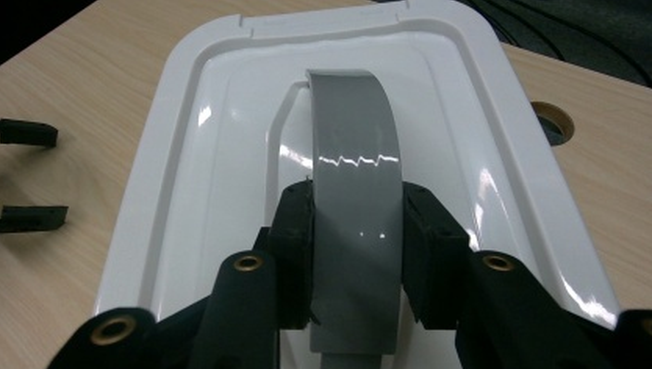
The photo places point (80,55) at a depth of 15.7 in.
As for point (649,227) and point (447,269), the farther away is point (649,227).
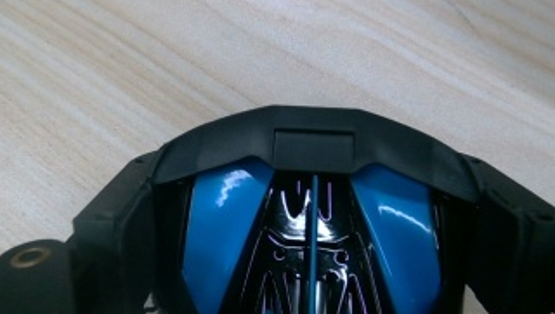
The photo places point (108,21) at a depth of 4.9 in.
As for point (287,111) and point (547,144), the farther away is point (547,144).
